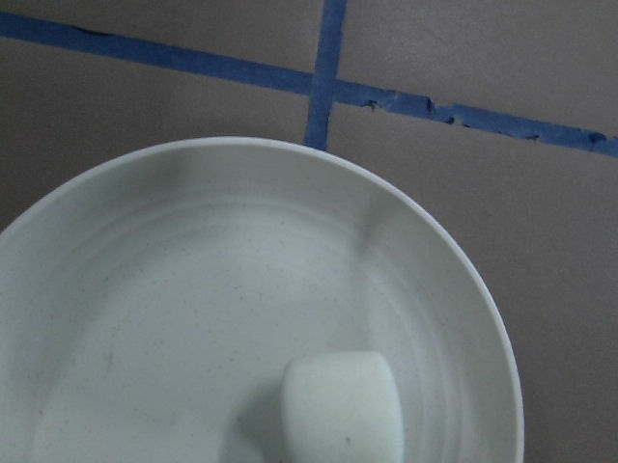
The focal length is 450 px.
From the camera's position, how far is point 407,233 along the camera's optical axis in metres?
0.169

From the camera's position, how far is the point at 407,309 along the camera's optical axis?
0.176 m

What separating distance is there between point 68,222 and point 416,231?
0.404 ft

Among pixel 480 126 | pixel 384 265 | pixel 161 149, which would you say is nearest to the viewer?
pixel 161 149

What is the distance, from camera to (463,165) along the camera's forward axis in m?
0.196

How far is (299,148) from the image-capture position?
0.160 m

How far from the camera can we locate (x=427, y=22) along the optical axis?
0.201 metres

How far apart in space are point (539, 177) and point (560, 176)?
0.035ft

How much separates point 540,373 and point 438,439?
0.055 metres

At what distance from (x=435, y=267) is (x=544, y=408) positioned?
0.271ft

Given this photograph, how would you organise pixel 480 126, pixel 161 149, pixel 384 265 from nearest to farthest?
pixel 161 149 → pixel 384 265 → pixel 480 126

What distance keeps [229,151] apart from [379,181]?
0.179ft

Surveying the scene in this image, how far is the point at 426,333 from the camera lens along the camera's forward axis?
175 millimetres

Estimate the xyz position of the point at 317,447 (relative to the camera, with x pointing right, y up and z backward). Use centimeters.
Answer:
(0.2, -6.5, -13.6)

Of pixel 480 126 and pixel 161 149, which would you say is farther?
pixel 480 126

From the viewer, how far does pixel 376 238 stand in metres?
0.173

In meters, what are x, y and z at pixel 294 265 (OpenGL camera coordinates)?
(-0.006, -0.013, -0.178)

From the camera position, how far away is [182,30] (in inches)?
7.30

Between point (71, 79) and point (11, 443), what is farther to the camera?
point (71, 79)

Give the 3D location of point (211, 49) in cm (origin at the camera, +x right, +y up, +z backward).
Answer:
(-4.0, 7.7, -18.6)

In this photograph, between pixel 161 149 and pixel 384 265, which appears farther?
pixel 384 265

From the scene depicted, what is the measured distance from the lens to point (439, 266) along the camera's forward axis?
6.63 inches

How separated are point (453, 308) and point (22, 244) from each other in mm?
152
